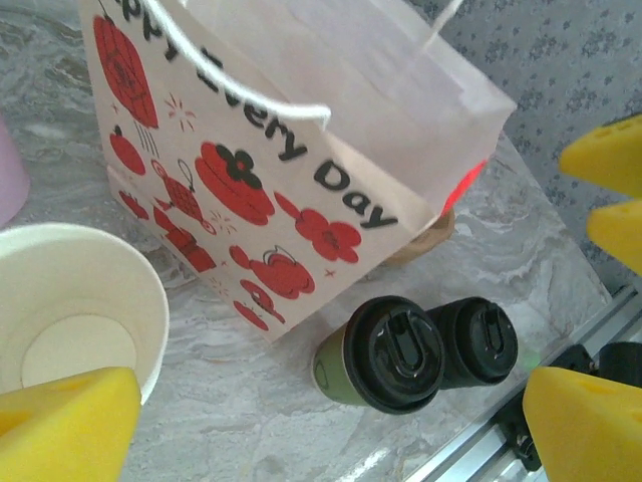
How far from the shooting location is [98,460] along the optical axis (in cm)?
7.9

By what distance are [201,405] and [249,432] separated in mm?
49

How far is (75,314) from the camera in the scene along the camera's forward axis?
0.241 meters

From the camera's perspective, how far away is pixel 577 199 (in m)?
0.706

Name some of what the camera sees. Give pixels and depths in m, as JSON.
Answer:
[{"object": "stacked white cups", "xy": [71, 322], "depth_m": 0.240}, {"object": "coffee", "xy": [386, 356], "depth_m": 0.286}]

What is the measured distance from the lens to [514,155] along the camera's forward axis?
682 mm

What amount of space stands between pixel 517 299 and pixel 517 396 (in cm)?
13.2

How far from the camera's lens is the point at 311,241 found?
0.717ft

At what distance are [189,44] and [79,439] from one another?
14.8 cm

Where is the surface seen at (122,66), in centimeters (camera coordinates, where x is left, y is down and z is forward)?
(11.0, -9.5, 21.2)

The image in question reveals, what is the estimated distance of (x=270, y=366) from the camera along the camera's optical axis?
374 millimetres

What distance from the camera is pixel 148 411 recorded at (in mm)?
320

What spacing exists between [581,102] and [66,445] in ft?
2.641

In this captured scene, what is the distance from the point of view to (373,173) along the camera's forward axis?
0.532 feet

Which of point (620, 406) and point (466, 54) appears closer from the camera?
point (620, 406)

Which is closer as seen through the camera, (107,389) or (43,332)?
(107,389)

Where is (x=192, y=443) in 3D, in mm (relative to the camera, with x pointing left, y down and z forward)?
(111, 167, 323)
